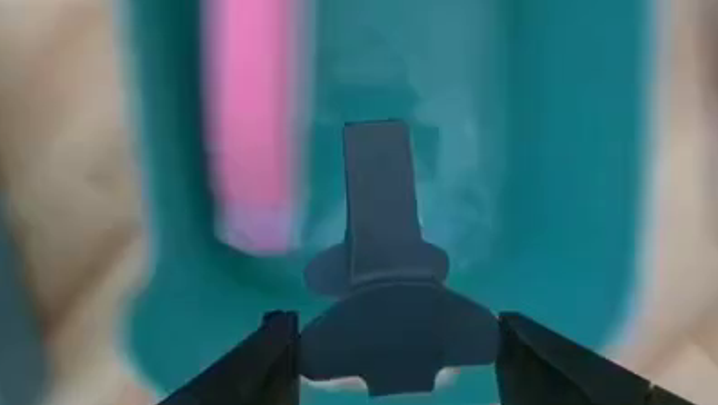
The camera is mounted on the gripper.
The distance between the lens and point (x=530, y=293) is 0.261 meters.
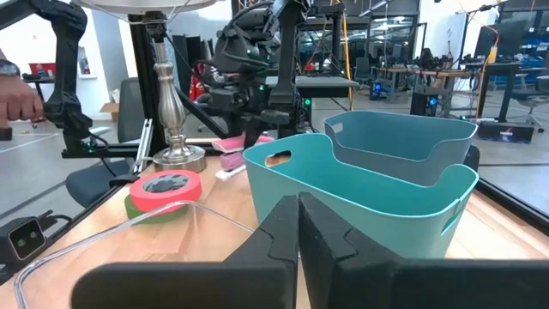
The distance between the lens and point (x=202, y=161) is 0.674 meters.
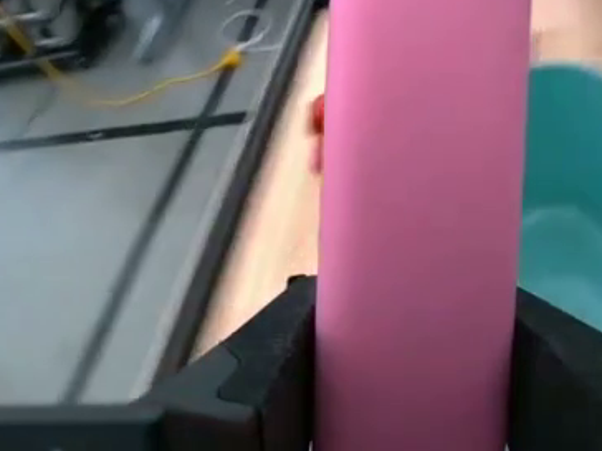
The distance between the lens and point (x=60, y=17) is 2.779 meters.
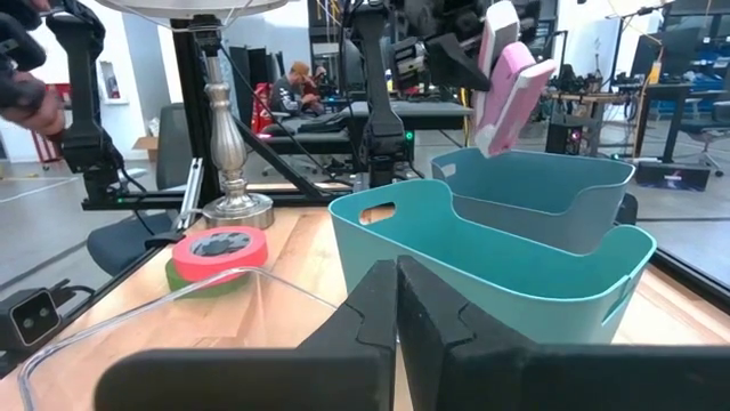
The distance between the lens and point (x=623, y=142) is 4.413 meters.
